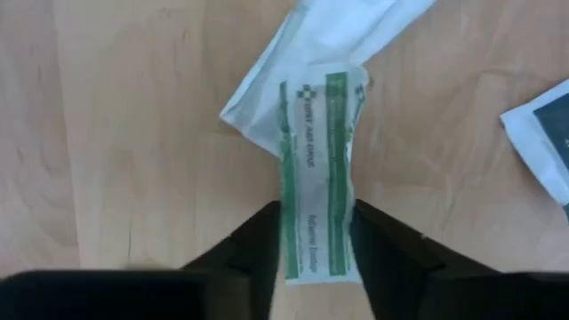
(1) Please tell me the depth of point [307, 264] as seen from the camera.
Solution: around 10.3 centimeters
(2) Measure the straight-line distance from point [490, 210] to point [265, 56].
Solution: around 10.2 centimeters
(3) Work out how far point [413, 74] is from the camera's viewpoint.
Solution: around 9.5 centimeters
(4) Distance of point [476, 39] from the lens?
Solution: around 9.2 centimeters
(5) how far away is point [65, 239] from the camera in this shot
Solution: around 11.2 centimeters
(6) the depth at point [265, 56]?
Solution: around 8.8 centimeters
